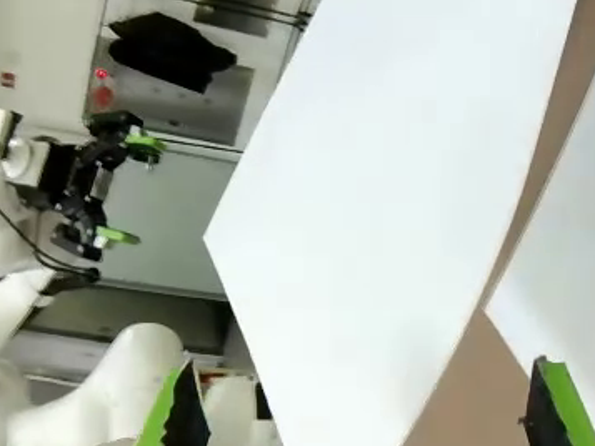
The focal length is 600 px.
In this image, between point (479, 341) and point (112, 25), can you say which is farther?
point (112, 25)

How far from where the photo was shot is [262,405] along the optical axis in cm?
83.0

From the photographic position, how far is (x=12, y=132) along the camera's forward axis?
0.557m

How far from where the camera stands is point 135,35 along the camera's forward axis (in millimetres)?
3794

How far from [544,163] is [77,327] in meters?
5.088

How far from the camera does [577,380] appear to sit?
0.336 m

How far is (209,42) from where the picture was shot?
3924 mm

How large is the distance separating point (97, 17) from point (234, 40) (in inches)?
38.06

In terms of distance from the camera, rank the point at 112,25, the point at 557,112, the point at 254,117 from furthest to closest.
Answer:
the point at 254,117, the point at 112,25, the point at 557,112

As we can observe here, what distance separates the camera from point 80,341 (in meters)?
4.847

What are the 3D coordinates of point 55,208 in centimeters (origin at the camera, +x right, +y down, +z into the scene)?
(-25.4, -1.3, 59.7)

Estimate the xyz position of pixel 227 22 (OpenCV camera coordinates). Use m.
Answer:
(-0.495, -1.356, 3.926)

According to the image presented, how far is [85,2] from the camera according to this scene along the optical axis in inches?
145.40

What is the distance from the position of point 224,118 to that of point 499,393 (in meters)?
4.113

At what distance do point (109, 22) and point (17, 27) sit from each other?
671 millimetres

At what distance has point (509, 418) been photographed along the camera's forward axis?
394mm

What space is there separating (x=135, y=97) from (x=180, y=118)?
372mm

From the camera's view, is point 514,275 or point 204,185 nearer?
point 514,275

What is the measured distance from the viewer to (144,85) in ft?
13.567

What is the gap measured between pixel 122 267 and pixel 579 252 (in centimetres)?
489.3

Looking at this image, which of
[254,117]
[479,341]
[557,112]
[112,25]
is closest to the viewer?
[557,112]

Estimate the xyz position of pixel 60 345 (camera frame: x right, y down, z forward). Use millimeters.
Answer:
(-1990, 1028, 4719)

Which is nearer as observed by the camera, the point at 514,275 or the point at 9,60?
the point at 514,275
